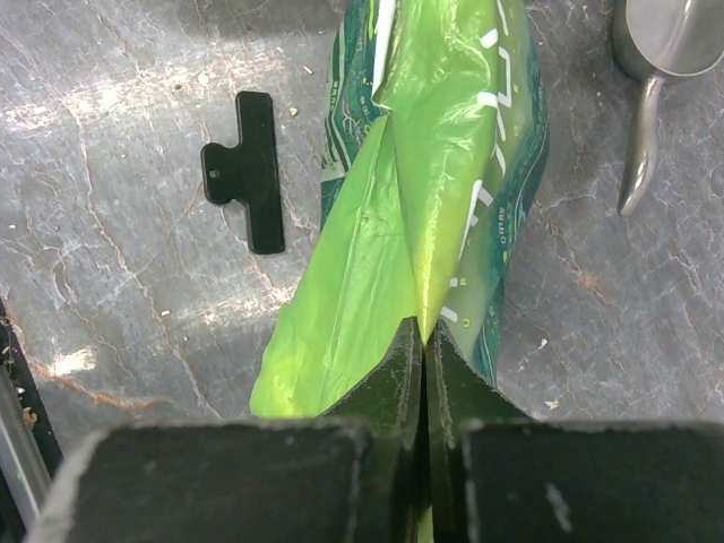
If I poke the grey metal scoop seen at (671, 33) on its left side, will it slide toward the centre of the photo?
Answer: no
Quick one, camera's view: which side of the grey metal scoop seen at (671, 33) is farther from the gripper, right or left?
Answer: right
